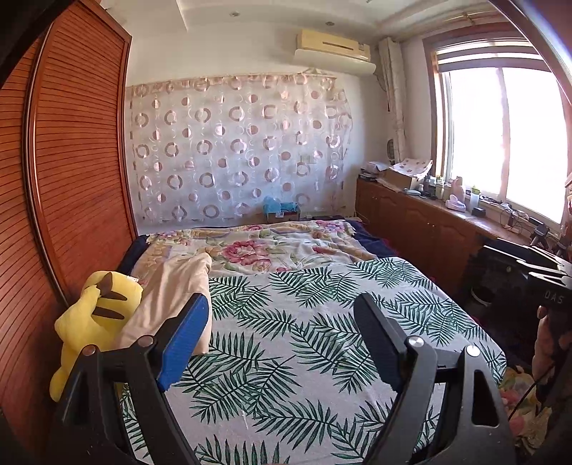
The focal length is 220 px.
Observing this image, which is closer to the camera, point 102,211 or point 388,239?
point 102,211

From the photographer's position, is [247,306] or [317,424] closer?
[317,424]

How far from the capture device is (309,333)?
353 millimetres

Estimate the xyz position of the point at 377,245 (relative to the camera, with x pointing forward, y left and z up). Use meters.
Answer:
(1.226, -0.576, -0.031)

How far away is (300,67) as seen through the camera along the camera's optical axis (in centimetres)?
165.5

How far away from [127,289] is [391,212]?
6.320ft

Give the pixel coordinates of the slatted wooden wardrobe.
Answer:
[72,179]

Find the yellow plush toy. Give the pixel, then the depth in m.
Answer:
(97,315), 0.386 m

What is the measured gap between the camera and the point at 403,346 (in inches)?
2.75

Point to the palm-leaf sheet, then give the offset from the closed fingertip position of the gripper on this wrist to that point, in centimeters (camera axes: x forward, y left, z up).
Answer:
[303,340], offset (20.8, -3.9, -13.0)

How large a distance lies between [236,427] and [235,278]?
345mm

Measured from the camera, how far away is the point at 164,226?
1962mm

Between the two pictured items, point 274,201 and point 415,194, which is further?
point 274,201

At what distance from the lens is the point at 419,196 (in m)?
1.522

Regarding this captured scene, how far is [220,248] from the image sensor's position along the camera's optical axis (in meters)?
1.182

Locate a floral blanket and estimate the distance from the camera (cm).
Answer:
[268,247], 122.2 cm

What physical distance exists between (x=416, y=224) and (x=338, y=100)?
1406mm

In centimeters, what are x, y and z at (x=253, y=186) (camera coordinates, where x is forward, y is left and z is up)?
(203.4, 25.6, 51.5)

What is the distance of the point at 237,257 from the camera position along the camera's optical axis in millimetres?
1106

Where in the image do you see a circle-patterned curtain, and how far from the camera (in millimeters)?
(236, 150), 1869 millimeters

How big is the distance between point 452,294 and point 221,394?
5.106ft

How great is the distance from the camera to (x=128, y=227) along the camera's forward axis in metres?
1.018
